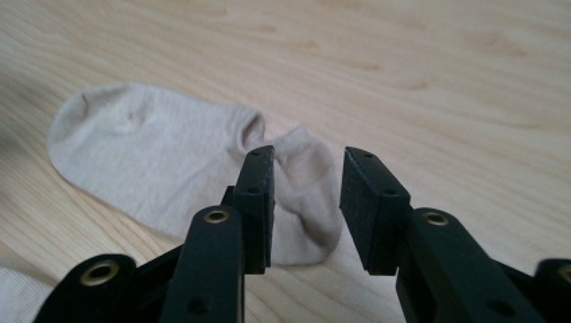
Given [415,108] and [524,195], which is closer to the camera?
[524,195]

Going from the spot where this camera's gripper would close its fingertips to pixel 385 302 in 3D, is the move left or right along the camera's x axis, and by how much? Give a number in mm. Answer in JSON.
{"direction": "right", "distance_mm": 34}

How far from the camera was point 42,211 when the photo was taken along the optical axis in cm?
15.4

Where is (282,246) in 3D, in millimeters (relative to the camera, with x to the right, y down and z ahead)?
(-1, 40, 136)

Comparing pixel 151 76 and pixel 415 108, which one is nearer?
pixel 415 108

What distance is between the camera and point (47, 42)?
0.233 m

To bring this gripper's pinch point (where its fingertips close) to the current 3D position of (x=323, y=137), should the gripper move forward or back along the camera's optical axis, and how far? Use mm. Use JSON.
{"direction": "forward", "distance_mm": 56}

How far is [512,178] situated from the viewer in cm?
15.0

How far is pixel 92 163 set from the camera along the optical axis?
0.553 feet

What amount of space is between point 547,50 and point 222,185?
232mm

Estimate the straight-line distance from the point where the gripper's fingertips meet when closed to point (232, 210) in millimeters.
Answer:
46

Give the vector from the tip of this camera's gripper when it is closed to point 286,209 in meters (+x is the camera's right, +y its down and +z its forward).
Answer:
(-0.008, 0.016, 0.026)

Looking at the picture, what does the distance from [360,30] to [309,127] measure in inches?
3.95

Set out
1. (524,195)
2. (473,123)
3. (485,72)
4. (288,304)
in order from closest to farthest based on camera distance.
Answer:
1. (288,304)
2. (524,195)
3. (473,123)
4. (485,72)

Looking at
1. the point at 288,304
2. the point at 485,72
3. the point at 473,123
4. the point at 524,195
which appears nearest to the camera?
the point at 288,304

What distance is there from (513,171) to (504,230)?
0.036 metres

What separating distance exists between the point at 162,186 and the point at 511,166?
186 millimetres

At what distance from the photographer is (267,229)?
0.077 metres

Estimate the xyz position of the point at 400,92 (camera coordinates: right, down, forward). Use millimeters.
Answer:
(73, -44, 184)

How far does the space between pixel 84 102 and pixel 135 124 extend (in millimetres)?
42

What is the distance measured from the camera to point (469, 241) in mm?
61

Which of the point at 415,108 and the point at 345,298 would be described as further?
the point at 415,108

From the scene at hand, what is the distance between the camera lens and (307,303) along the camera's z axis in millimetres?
124

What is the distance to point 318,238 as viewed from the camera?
0.448 ft

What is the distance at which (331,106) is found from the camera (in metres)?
0.181

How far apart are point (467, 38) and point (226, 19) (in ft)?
0.598

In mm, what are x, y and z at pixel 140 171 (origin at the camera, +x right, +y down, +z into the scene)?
(-81, 6, 164)
